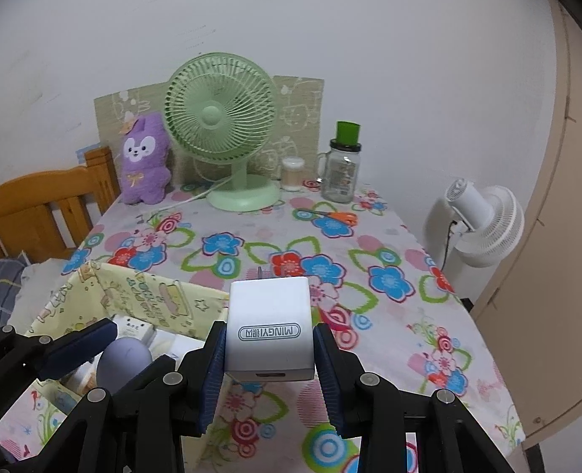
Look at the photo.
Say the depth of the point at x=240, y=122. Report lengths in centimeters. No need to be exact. 40
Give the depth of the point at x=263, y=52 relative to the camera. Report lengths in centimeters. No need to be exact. 50
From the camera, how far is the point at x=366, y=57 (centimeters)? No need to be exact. 53
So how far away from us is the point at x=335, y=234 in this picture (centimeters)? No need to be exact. 49
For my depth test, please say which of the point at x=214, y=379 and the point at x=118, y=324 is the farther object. point at x=118, y=324
